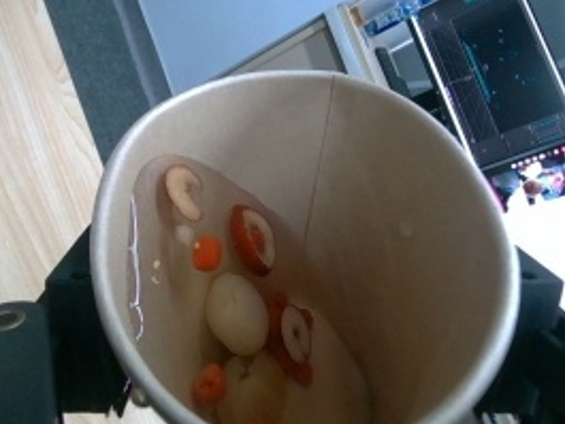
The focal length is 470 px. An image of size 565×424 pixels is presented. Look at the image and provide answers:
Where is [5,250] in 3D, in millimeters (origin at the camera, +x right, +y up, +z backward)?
(-225, -31, -358)

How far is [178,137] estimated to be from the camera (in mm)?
91

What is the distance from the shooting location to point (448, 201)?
3.51 inches

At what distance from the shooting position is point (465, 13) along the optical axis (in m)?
1.61

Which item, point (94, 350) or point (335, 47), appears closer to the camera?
point (94, 350)

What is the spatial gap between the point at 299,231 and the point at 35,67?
43.1 centimetres

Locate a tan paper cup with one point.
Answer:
(303, 265)

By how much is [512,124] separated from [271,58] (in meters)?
0.84

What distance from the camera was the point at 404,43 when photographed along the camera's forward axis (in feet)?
5.86

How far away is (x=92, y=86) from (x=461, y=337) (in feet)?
4.90

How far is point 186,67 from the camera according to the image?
5.205 feet

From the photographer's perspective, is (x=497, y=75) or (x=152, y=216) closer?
(x=152, y=216)

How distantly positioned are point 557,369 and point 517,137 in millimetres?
1733

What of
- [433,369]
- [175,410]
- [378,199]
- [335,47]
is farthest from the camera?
[335,47]

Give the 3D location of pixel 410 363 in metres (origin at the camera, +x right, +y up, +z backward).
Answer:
(0.026, -0.031, -0.099)

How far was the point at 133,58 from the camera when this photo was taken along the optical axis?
160.7 cm

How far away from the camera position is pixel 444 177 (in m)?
0.09

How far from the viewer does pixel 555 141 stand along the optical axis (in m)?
1.57
